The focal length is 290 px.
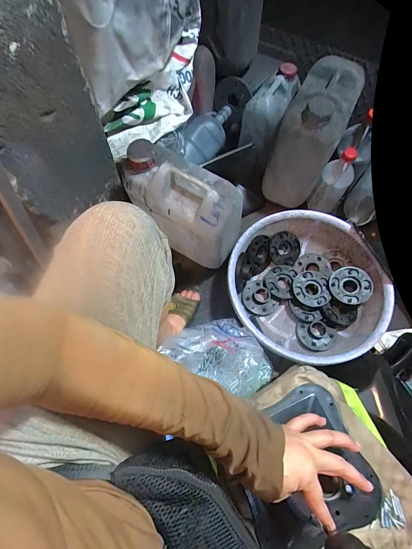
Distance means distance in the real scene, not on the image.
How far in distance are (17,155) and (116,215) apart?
0.209 metres

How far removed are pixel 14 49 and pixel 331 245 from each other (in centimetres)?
75.3

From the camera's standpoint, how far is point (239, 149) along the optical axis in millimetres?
801

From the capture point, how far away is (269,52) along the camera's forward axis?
0.872 meters

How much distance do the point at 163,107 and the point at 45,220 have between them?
0.367 metres

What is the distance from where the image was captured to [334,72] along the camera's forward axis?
2.161 ft

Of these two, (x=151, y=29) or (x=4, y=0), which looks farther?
(x=151, y=29)

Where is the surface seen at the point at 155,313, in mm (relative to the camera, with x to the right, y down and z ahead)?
(-65, 50, 382)

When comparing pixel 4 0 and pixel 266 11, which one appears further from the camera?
pixel 266 11

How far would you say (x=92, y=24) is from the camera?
44.5 cm

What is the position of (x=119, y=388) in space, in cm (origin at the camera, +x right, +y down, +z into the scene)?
(-7.8, 10.2, 26.4)

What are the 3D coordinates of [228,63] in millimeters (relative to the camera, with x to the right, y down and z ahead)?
(65, -607, 849)

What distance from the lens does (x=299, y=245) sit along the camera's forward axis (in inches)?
32.65

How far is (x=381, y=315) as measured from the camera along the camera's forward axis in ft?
2.177

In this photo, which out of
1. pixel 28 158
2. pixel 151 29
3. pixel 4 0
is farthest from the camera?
pixel 151 29

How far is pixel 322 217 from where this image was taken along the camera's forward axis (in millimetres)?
758

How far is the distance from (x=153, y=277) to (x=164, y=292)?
42mm

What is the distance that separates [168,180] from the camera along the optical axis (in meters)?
0.553

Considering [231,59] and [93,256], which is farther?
[231,59]

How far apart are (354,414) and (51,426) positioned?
0.418 m

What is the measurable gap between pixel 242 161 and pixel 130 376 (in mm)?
740

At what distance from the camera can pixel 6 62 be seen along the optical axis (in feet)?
1.126

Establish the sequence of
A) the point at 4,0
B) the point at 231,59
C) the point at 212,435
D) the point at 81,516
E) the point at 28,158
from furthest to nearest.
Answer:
the point at 231,59 > the point at 28,158 > the point at 4,0 > the point at 212,435 > the point at 81,516
